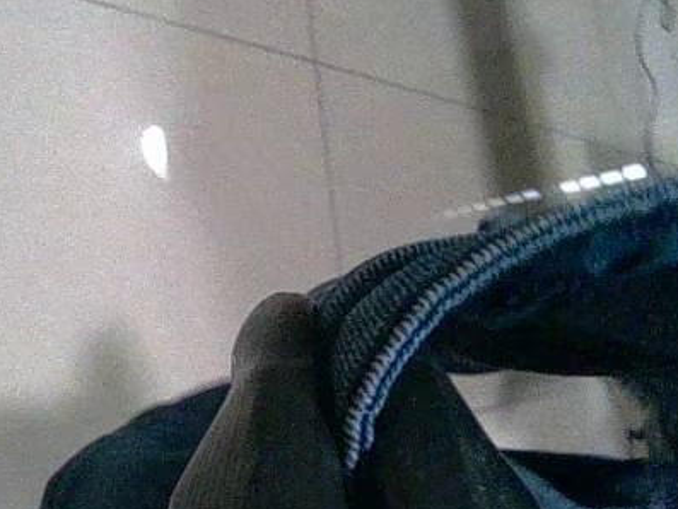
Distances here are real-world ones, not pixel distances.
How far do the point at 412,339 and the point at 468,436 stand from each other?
0.01 metres

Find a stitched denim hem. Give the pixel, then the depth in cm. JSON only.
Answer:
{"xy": [477, 267], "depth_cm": 7.4}

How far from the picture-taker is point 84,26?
765 mm

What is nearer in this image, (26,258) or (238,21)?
(26,258)

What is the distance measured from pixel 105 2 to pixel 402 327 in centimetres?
82.5

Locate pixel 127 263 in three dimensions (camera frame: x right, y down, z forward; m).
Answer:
(-0.237, 0.010, 0.758)

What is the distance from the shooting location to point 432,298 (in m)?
0.07

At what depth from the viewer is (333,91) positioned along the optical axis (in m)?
1.02

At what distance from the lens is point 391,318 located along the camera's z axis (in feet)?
0.23

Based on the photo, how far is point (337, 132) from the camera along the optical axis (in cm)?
101.6

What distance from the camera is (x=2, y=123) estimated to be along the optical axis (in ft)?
2.24

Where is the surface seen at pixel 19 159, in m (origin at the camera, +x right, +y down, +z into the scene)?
(-0.329, -0.098, 0.690)

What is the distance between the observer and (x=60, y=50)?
2.434ft

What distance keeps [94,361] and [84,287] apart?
0.08 m

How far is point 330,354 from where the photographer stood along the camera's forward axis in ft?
0.24

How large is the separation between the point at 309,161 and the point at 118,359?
0.39 meters

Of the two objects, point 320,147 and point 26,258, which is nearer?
point 26,258
